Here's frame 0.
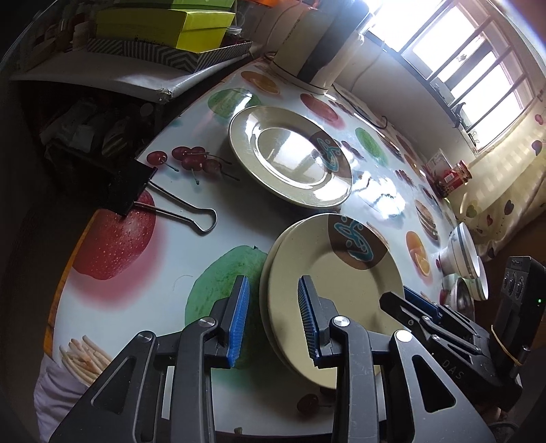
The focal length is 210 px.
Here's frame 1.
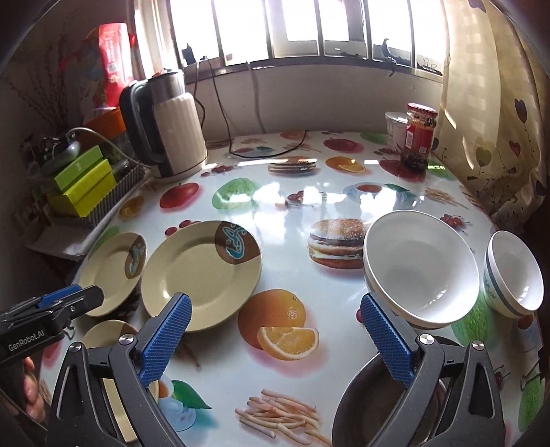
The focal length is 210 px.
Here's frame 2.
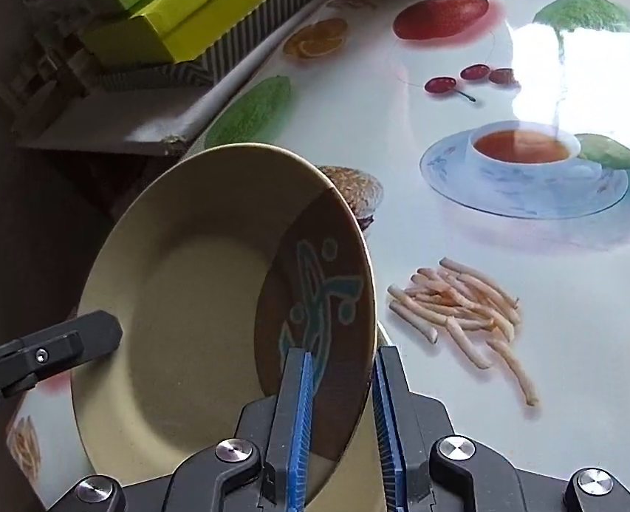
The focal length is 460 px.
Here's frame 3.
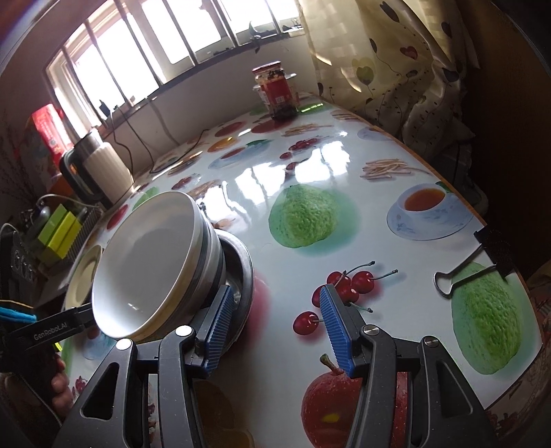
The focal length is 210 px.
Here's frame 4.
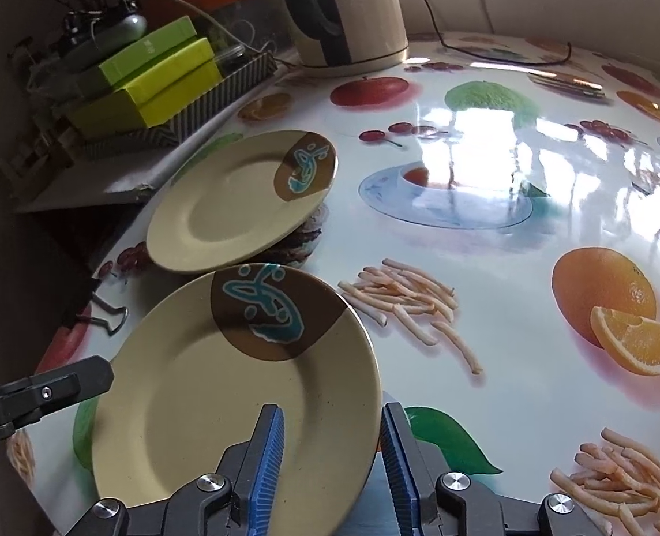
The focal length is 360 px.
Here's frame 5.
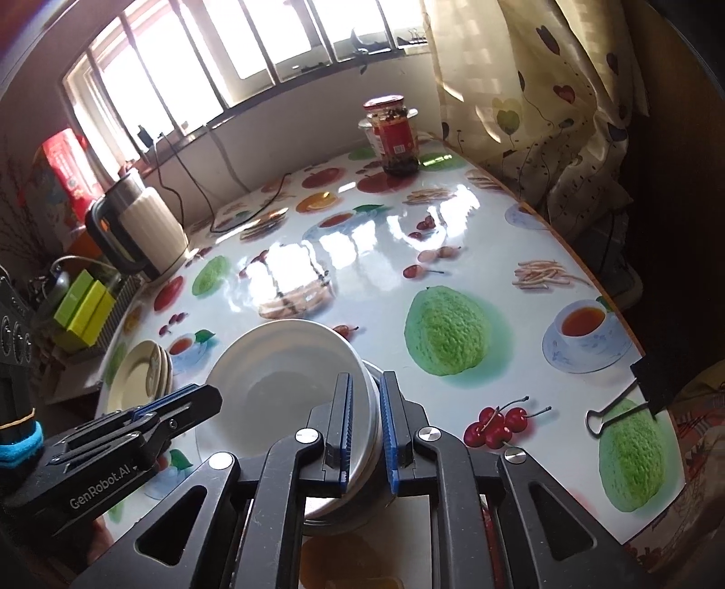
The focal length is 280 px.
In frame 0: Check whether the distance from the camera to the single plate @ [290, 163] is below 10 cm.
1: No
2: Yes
1
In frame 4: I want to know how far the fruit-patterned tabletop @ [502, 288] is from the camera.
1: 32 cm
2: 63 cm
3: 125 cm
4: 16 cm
4
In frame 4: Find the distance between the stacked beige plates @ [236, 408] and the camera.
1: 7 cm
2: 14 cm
2
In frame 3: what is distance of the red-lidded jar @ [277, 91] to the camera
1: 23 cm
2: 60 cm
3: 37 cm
3
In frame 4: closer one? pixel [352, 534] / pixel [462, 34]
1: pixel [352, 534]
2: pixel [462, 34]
1
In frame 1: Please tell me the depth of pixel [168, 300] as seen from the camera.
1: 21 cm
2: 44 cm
1
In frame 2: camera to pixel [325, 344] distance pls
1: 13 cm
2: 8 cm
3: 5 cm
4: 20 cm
1
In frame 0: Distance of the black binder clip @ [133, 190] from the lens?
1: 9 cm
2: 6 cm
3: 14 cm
3
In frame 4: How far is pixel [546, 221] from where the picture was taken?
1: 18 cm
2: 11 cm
1
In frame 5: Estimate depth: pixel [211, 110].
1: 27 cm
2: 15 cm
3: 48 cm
3
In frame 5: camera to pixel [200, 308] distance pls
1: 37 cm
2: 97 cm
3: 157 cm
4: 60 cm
1
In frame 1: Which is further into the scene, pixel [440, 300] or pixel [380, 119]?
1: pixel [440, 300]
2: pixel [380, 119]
2
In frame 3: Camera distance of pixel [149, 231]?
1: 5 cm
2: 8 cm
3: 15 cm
3
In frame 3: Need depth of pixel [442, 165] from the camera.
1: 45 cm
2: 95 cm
1
